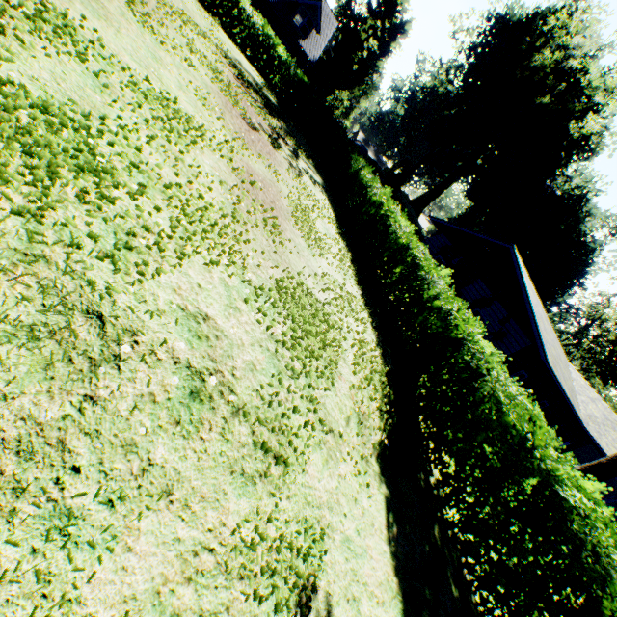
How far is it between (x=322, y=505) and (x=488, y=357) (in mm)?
5817

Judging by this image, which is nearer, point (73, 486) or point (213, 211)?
point (73, 486)

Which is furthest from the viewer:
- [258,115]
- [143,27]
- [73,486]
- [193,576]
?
[258,115]

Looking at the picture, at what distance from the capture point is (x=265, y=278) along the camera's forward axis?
18.7 feet

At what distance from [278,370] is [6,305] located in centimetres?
313

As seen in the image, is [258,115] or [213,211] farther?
[258,115]

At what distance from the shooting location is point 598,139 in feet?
117

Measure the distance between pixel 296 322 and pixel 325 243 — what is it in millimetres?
5190

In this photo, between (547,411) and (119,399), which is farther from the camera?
(547,411)

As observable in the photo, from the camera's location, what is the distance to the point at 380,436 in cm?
690

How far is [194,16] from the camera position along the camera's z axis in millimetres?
16047

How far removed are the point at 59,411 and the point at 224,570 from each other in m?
2.34

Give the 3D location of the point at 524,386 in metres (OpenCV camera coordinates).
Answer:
(11.92, 4.27, 16.98)

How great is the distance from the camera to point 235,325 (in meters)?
4.40

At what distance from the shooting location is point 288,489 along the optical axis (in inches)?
169

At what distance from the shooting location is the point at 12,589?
2.16 m

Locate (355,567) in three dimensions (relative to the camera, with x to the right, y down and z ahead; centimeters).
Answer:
(71, 392, 468)

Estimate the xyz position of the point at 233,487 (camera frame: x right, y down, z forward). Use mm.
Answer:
(-901, 2156, 3719)

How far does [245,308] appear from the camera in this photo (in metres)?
4.77

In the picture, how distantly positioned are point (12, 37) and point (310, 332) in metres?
6.11

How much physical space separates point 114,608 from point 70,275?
281cm

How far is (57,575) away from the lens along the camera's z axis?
7.72 feet

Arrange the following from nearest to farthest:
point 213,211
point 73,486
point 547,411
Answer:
point 73,486, point 213,211, point 547,411
